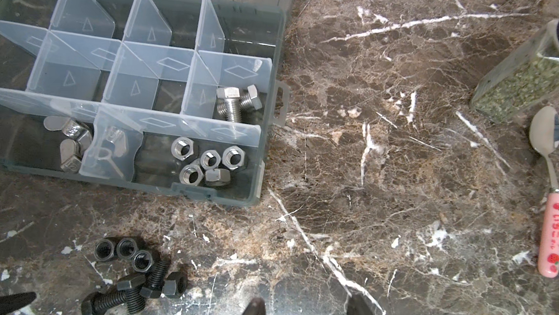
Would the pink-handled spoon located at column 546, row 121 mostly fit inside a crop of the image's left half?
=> No.
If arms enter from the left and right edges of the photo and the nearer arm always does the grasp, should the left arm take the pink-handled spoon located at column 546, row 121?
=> No.
